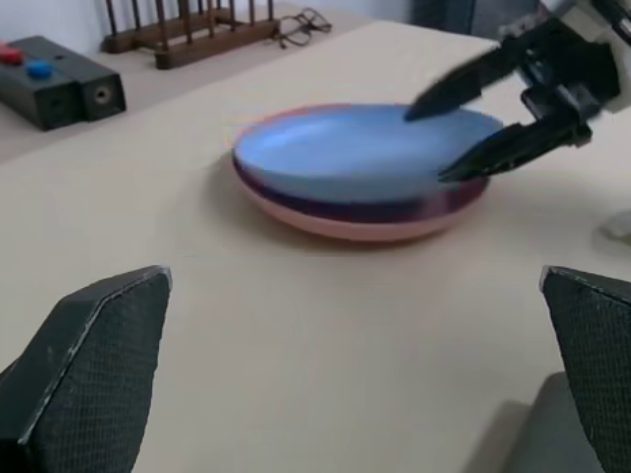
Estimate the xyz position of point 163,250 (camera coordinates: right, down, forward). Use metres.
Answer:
(-0.095, 0.009, 0.335)

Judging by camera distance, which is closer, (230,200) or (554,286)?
(554,286)

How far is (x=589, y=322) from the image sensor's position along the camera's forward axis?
8.4 cm

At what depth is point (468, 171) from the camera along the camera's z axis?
0.34 metres

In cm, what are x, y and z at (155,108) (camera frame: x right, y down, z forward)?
(-16.0, -12.9, 53.1)

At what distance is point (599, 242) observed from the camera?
34.4 centimetres

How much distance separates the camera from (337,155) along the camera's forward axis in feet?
1.39

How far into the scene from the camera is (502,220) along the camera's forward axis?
36.1cm

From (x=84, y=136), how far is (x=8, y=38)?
23.5cm

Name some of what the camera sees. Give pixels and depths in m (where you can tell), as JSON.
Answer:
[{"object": "light blue plate", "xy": [365, 151]}, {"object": "salmon pink plate", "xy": [347, 216], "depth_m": 0.323}]

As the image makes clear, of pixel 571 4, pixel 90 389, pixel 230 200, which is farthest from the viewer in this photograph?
pixel 230 200

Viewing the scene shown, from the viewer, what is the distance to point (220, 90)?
0.57m

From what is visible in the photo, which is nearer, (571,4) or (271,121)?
(571,4)

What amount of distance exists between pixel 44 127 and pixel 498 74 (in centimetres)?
39.5

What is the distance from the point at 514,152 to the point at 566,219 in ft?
0.24

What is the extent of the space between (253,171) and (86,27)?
0.47 metres

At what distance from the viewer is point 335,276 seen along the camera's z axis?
12.41 inches

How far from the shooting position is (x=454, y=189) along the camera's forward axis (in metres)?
0.33
